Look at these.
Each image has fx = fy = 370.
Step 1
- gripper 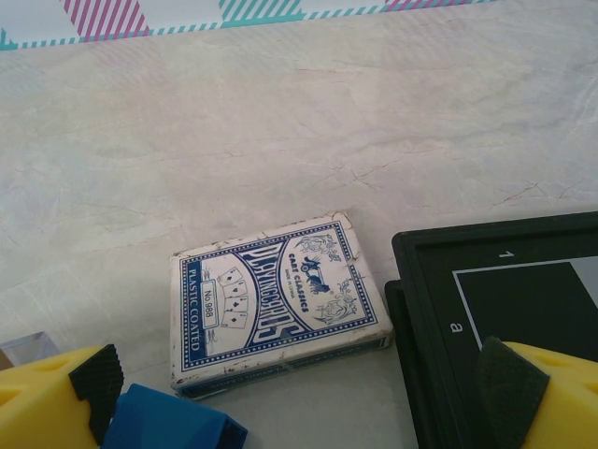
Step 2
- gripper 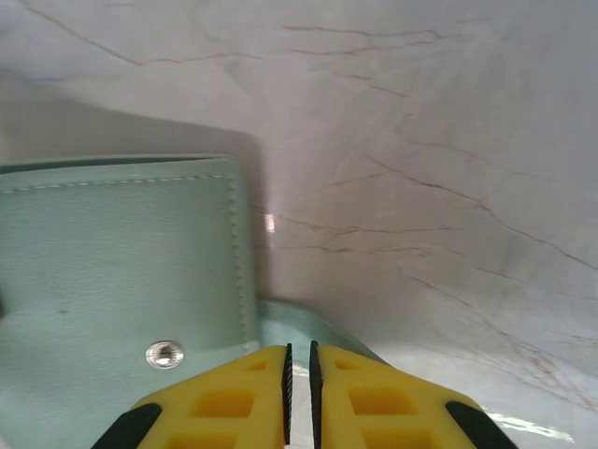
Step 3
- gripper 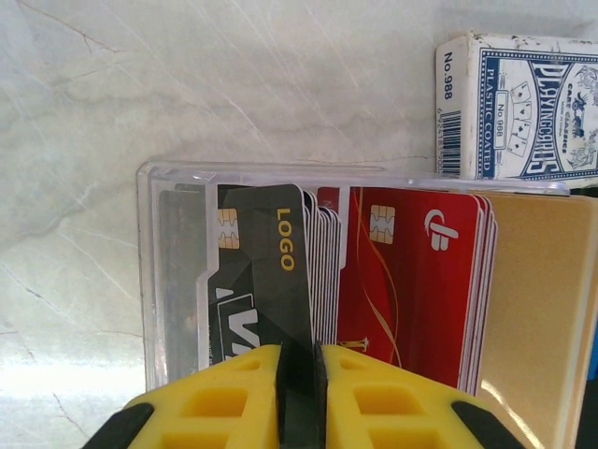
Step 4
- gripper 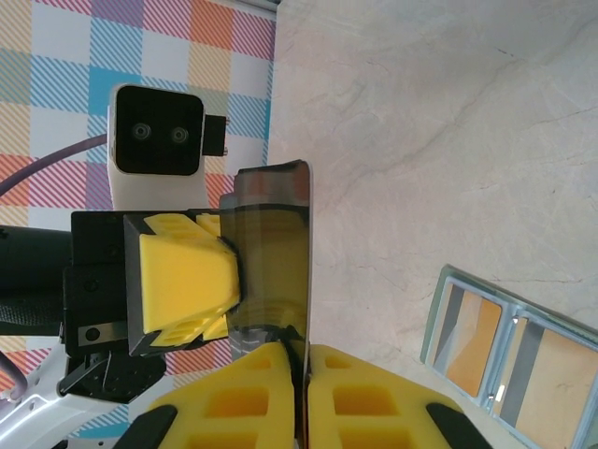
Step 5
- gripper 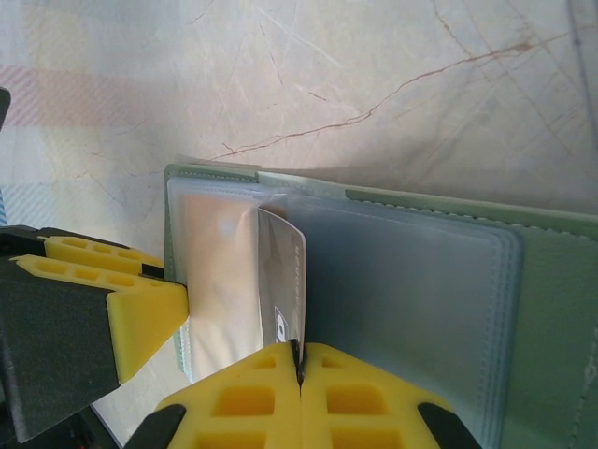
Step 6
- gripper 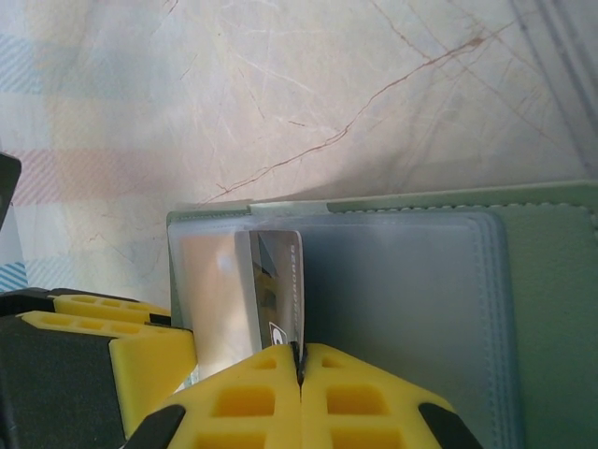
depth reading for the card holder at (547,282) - 65 mm
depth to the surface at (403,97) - 86 mm
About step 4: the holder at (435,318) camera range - 363 mm
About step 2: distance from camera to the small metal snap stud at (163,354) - 100 mm
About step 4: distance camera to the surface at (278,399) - 65 mm
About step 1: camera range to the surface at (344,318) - 149 mm
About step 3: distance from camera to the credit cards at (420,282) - 99 mm
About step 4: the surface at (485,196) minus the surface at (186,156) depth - 131 mm
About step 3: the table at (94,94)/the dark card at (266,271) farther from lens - The table
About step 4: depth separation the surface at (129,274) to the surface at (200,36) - 600 mm
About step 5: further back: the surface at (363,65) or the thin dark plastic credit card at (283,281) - The thin dark plastic credit card at (283,281)
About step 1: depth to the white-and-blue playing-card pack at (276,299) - 158 mm
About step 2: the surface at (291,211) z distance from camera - 93 mm
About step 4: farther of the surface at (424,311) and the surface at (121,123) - The surface at (424,311)
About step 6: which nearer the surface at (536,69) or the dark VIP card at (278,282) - The surface at (536,69)
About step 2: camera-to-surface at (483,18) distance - 68 mm
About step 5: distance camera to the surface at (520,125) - 74 mm
